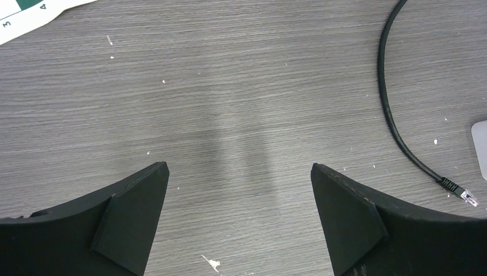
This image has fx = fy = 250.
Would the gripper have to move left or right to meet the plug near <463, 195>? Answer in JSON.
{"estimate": "right"}

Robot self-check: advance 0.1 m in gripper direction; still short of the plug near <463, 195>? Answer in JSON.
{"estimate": false}

